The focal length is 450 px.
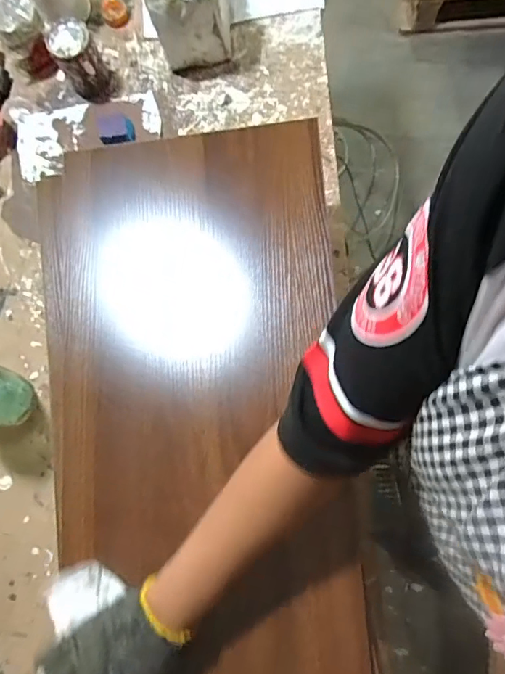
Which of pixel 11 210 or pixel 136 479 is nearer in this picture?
pixel 136 479

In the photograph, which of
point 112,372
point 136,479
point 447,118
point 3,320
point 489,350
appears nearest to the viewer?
point 489,350

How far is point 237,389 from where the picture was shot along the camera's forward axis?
0.50m

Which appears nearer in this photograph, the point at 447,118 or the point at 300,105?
the point at 300,105

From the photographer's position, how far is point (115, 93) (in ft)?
2.69

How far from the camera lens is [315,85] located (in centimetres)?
75.8

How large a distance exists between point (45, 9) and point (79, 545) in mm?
829

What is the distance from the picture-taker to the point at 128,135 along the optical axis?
2.486ft

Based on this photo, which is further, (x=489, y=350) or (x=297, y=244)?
(x=297, y=244)

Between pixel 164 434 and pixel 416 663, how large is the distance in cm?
117.6

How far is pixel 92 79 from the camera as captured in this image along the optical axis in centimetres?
79.8

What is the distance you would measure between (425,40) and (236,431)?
1.95 meters

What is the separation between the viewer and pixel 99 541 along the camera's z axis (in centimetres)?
45.2

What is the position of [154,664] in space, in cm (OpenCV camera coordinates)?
(-8.9, 30.0, 37.0)

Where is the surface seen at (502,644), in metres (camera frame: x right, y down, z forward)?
(0.160, 0.197, 0.245)

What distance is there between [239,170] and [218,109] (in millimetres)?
246

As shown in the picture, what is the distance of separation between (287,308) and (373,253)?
1.13m

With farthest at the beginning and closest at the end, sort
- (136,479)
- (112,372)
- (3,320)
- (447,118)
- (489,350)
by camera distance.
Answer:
(447,118) > (3,320) > (112,372) > (136,479) > (489,350)

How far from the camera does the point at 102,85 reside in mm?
813

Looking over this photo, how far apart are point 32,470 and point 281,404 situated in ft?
1.26

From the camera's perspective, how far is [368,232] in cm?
160.9

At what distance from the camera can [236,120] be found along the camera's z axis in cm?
77.0

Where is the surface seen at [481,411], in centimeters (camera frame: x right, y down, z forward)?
(12.0, 4.0, 22.2)
